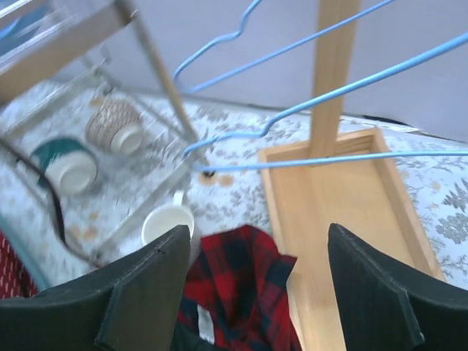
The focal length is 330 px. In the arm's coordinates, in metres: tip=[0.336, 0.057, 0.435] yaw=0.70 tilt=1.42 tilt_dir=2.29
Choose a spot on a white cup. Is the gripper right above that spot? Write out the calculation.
White cup: at (169, 215)
Spot straight below the gripper: (290, 334)
Error right in the picture ≈ -0.183 m
Error up in the picture ≈ 0.171 m
Picture right, in the arm's axes = (cos(yaw), sin(yaw)) = (cos(0.70), sin(0.70)) = (0.765, 0.644)
Picture up, in the arm's axes = (-sin(yaw), cos(yaw)) = (-0.644, 0.765)
Move = error right × picture right + error up × picture up = -0.183 × (0.765, 0.644) + 0.171 × (-0.644, 0.765) = (-0.250, 0.013) m
New position = tip + move = (0.336, 0.057) + (-0.250, 0.013) = (0.086, 0.070) m
Length of the move = √((-0.250)² + 0.013²) = 0.250 m
Lined up (within 0.02 m)? 0.250 ≥ 0.02, so no
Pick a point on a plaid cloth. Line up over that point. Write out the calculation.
Plaid cloth: at (238, 276)
Spot straight below the gripper: (290, 334)
Error right in the picture ≈ -0.080 m
Error up in the picture ≈ 0.090 m
Picture right, in the arm's axes = (cos(yaw), sin(yaw)) = (cos(0.70), sin(0.70)) = (0.765, 0.644)
Picture up, in the arm's axes = (-sin(yaw), cos(yaw)) = (-0.644, 0.765)
Move = error right × picture right + error up × picture up = -0.080 × (0.765, 0.644) + 0.090 × (-0.644, 0.765) = (-0.119, 0.017) m
New position = tip + move = (0.336, 0.057) + (-0.119, 0.017) = (0.217, 0.074) m
Length of the move = √((-0.119)² + 0.017²) = 0.120 m
Lined up already (within 0.02 m)? 0.120 ≥ 0.02, so no
